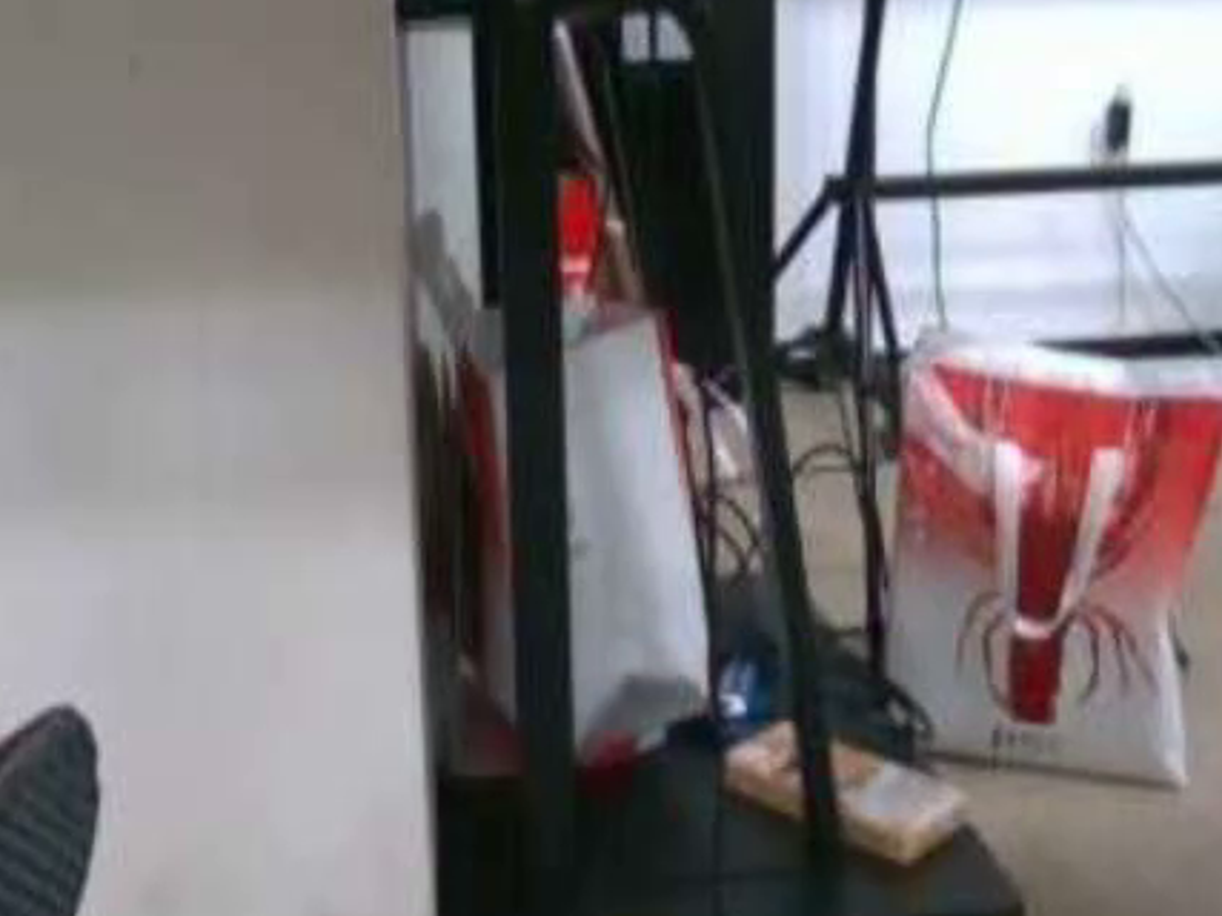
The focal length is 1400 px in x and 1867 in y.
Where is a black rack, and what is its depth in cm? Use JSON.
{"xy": [611, 880], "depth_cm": 104.6}
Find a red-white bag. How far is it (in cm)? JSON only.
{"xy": [1060, 473], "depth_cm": 129.0}
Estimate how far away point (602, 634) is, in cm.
108.3
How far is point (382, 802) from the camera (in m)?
0.874
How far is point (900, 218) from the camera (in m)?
2.936
